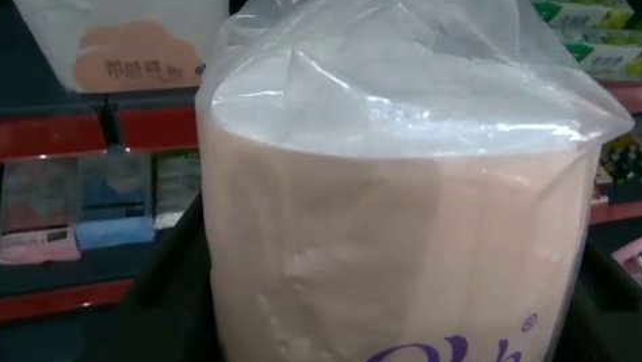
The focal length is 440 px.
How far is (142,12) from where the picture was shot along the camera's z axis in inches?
13.94

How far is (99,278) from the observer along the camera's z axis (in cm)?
74.1

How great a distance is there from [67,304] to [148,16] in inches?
22.83

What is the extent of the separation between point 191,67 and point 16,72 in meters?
0.16

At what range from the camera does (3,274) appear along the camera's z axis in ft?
2.34

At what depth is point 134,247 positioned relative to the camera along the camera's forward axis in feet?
2.52

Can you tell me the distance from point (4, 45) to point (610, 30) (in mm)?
663

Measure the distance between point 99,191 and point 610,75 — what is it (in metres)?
0.78

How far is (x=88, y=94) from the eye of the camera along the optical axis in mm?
413

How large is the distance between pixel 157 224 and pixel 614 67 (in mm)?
711

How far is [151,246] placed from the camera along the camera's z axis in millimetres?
762

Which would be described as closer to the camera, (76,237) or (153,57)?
(153,57)

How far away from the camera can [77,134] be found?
41.4cm

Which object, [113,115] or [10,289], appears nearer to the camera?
[113,115]

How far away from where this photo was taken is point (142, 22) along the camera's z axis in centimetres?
36.1

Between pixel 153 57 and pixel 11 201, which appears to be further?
pixel 11 201

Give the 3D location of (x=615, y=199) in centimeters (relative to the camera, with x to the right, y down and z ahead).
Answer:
(65.8, 4.3, 97.3)

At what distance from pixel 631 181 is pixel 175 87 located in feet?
3.40

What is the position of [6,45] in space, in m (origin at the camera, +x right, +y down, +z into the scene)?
(-0.300, -0.129, 0.433)

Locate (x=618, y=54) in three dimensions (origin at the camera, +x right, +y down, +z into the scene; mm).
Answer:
(357, -151, 526)

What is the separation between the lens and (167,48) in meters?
0.39
